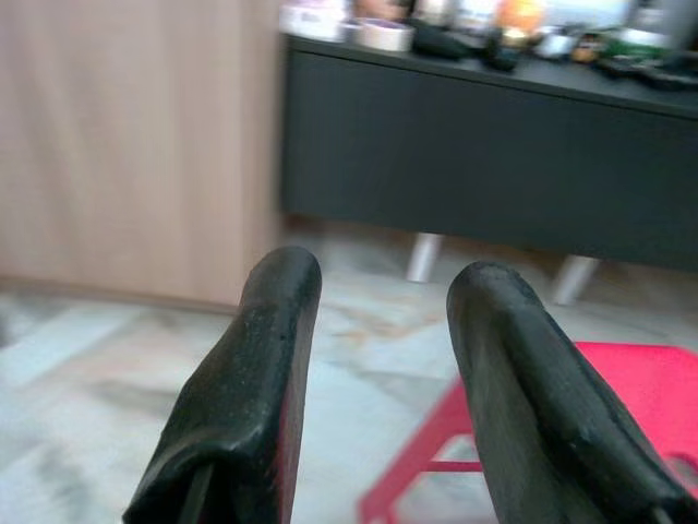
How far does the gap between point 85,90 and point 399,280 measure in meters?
0.810

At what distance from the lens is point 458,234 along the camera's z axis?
0.968 m

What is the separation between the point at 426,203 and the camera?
3.028 feet

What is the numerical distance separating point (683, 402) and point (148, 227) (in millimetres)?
780

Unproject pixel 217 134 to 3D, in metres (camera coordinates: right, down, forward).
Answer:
(-0.199, -0.189, 0.663)

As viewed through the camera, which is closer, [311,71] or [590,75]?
[311,71]

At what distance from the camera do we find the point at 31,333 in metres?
0.862

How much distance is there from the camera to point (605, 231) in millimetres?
950

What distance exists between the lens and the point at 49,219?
771 millimetres

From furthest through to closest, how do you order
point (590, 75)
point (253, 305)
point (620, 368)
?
point (590, 75) > point (620, 368) > point (253, 305)

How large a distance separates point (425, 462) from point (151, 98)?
610 millimetres

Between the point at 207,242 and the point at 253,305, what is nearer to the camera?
the point at 253,305

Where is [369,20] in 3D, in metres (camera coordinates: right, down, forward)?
(0.036, -0.433, 0.792)

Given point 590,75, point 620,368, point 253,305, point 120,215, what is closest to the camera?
point 253,305

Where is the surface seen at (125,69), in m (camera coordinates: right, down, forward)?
(-0.309, -0.264, 0.608)

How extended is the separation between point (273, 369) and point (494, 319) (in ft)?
0.133

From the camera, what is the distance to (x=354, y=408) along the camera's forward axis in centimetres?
85.4

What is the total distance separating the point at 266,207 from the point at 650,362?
0.641 meters

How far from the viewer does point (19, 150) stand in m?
0.689

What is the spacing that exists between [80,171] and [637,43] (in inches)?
48.22

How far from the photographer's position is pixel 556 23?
1.082 m

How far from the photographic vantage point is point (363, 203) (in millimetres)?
928

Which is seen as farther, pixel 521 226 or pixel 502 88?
pixel 521 226
